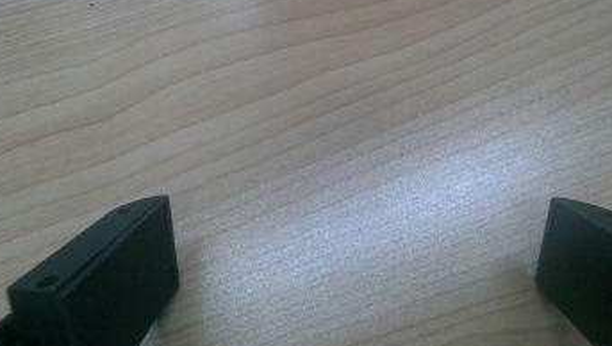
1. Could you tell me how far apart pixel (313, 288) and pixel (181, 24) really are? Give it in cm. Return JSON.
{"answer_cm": 10.8}
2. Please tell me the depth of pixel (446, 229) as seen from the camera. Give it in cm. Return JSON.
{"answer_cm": 10.5}
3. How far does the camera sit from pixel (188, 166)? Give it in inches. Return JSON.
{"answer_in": 4.6}
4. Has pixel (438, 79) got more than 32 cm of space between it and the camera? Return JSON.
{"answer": false}
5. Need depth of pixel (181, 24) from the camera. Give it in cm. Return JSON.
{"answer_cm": 14.6}
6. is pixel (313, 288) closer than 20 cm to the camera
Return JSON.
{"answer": true}
